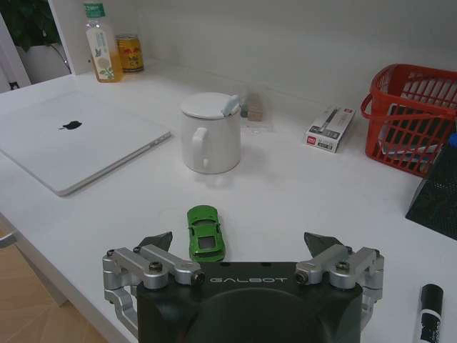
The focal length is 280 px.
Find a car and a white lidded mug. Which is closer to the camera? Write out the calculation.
Car: pixel (206, 232), depth ≈ 30.3 cm
White lidded mug: pixel (209, 131), depth ≈ 37.6 cm
Comparison: 30.3 < 37.6
Closer: car
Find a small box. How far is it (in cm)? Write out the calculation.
Pixel: (330, 128)
Edge pixels: (315, 120), (343, 133)
Apparent size = √((343 - 315)² + (133 - 120)²) = 31 px
True size ≈ 5.7 cm
Depth = focal length · true size / apparent size = 280 · 5.7 / 31 = 51.5 cm
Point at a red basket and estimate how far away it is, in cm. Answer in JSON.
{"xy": [410, 114], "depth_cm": 36.5}
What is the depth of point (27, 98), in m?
0.628
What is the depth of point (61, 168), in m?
0.409
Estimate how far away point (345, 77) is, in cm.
57.1
